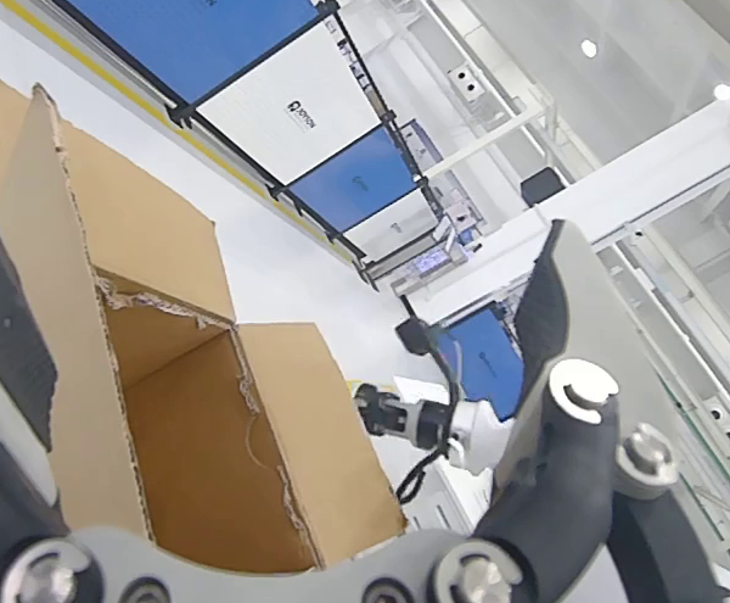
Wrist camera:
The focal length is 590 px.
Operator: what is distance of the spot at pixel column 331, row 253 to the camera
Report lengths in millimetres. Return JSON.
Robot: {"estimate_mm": 5679}
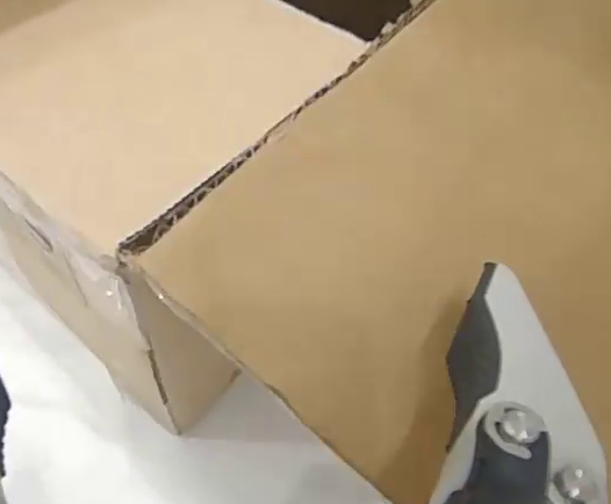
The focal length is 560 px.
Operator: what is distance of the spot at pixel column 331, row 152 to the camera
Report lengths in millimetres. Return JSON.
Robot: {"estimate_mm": 157}
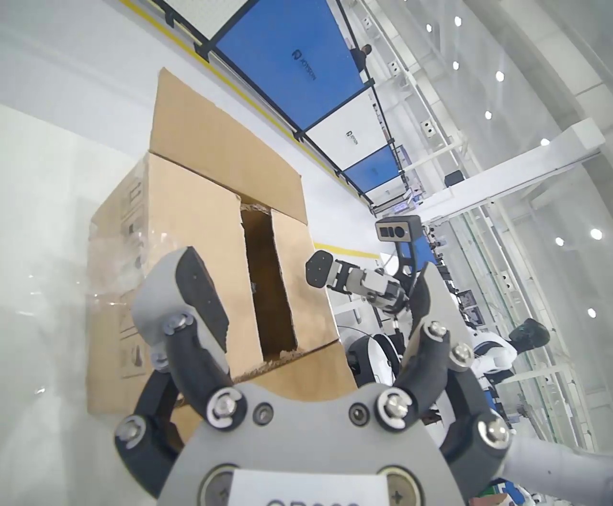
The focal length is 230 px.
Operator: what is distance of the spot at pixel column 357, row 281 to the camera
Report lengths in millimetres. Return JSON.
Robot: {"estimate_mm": 348}
